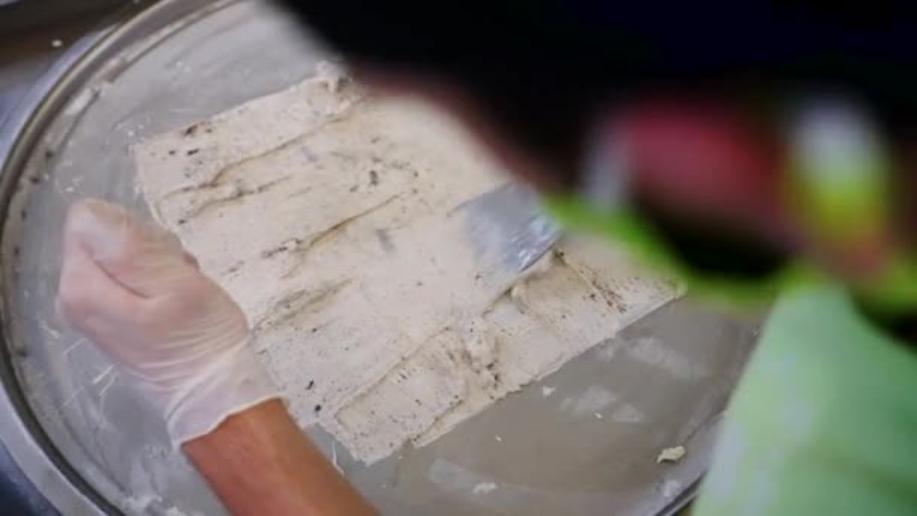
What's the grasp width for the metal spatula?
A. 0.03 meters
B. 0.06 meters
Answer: B
